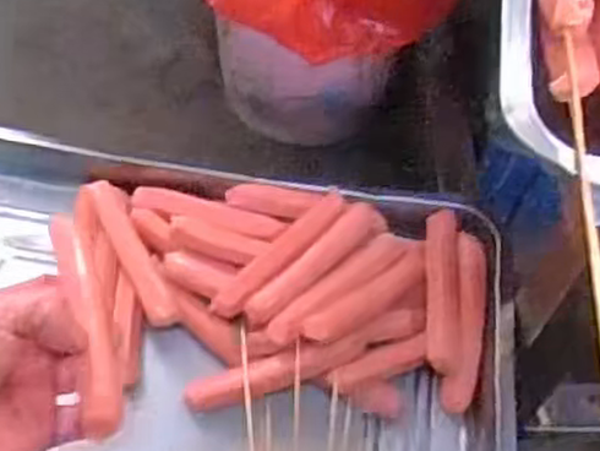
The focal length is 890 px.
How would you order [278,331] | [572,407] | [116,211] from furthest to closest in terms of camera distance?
1. [572,407]
2. [116,211]
3. [278,331]

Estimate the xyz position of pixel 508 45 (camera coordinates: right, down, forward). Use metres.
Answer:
(0.084, -0.073, 0.364)

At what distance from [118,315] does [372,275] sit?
170mm

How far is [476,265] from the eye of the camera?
60.7 cm

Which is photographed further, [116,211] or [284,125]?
[284,125]

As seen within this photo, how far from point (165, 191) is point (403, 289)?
17.8cm

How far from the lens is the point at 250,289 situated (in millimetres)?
566

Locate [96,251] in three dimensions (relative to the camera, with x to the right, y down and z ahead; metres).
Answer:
(-0.139, 0.018, 0.602)

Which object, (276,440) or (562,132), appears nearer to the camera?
(562,132)

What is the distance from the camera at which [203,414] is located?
0.571 m

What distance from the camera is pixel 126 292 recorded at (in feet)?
1.954

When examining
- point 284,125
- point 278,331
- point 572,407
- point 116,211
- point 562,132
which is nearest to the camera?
point 562,132

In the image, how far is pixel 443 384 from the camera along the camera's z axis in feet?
1.915

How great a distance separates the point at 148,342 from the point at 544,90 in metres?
0.339

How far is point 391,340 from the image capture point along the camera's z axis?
1.914 ft

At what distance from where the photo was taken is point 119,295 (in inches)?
23.44

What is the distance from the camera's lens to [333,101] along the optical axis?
90.5cm

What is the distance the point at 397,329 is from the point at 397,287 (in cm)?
2.7

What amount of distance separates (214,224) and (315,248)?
0.245ft

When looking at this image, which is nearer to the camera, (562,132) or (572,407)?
(562,132)

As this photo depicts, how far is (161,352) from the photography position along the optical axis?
59.2 centimetres

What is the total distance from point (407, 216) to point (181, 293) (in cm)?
16.1

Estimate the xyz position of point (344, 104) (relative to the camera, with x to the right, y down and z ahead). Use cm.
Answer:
(4.5, -12.3, 90.4)
